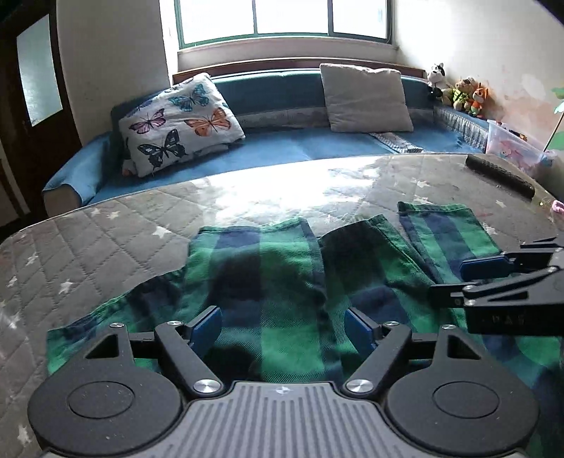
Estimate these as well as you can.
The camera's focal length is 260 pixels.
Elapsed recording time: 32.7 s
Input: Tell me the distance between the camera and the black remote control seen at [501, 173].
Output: 14.7 inches
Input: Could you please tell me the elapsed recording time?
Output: The elapsed recording time is 32.7 s.
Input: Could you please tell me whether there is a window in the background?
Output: Yes, there is a window at the top of the photo.
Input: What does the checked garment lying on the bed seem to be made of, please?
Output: It seems to be made of soft woven fabric.
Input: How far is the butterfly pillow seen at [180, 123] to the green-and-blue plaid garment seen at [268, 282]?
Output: 52.2 inches
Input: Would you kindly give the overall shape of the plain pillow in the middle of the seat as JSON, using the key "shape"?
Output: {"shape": "roughly square"}
